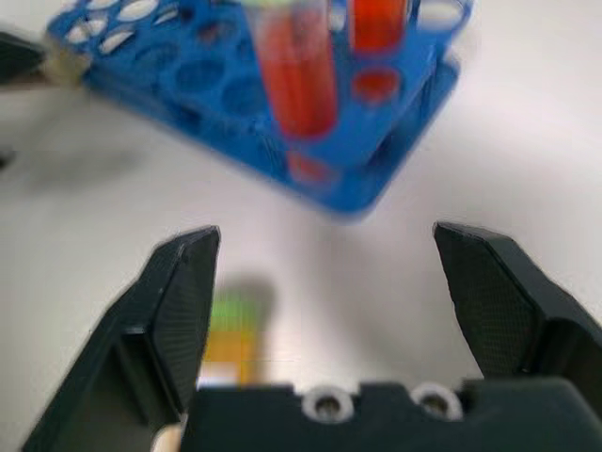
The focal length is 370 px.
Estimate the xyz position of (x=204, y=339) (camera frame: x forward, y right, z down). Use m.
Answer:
(0.085, -0.021, 0.026)

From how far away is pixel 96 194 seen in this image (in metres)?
0.22

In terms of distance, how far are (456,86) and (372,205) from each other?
95 mm

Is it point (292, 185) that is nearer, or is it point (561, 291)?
point (561, 291)

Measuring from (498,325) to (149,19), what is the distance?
0.827 ft

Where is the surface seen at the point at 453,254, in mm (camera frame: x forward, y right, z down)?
(94, 40, 8)

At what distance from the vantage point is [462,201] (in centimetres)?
18.6

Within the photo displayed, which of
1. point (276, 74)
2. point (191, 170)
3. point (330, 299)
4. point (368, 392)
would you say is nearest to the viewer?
point (368, 392)

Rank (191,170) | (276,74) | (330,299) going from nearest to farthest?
(276,74) < (330,299) < (191,170)

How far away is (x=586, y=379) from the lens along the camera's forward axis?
0.06m

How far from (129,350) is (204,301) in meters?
0.03

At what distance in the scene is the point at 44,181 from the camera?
0.23 meters

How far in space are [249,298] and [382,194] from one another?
87 mm

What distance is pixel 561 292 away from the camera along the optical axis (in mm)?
66

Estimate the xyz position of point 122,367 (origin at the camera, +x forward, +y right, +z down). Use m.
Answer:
(0.060, -0.028, 0.023)

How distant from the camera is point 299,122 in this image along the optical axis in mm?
159

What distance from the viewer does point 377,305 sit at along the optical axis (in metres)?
0.17

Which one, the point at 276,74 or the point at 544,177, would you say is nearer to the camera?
the point at 276,74

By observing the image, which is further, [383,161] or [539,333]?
[383,161]

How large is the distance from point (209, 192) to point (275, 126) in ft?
0.21

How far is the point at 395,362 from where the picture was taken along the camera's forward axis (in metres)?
0.16

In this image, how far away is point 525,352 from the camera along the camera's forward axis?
67 millimetres

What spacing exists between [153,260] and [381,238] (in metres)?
0.13
